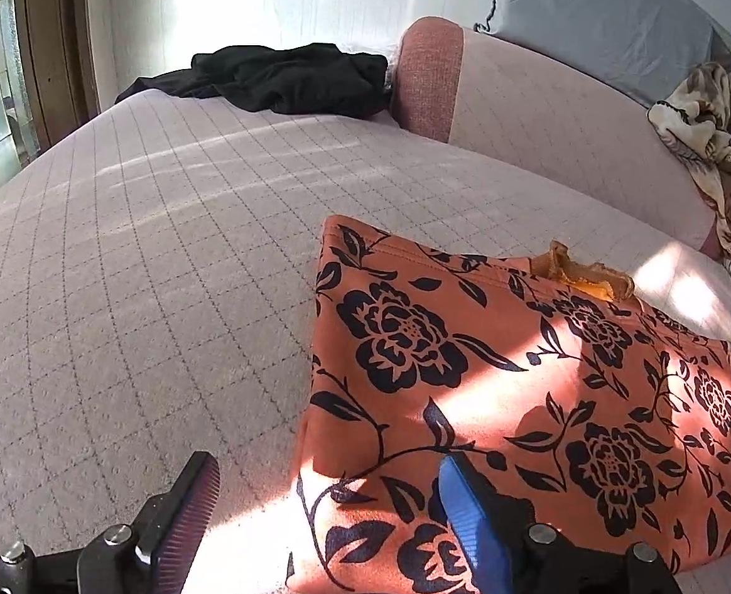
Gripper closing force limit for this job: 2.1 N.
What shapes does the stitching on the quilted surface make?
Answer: The stitching forms a grid of diamond shapes.
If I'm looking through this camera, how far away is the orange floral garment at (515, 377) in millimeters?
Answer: Close to 215 millimetres.
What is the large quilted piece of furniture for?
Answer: Sitting or lying on
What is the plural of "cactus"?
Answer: Cacti or cactuses
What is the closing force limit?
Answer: 2.1 N
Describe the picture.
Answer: A two-fingered gripper is above a pale quilted sofa or bed with an orange fabric item with dark flowers on it, and a crumpled black cloth lies farther back.
